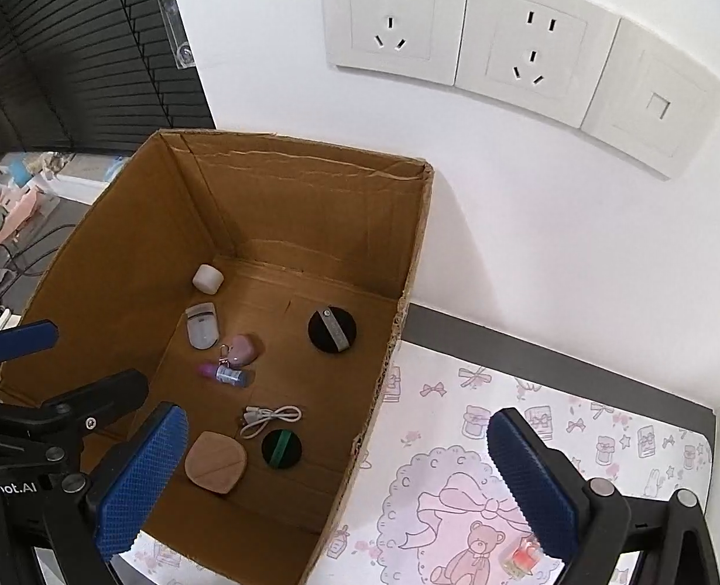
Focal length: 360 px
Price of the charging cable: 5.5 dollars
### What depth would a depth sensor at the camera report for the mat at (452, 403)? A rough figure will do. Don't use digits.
Thirty-nine centimetres.

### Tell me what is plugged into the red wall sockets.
The wall sockets are white, not red, and nothing is plugged into them.

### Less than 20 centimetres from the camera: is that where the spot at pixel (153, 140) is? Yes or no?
No.

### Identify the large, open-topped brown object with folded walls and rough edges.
It is an open cardboard box.

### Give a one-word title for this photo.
Sorting

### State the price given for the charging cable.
5.5 dollars

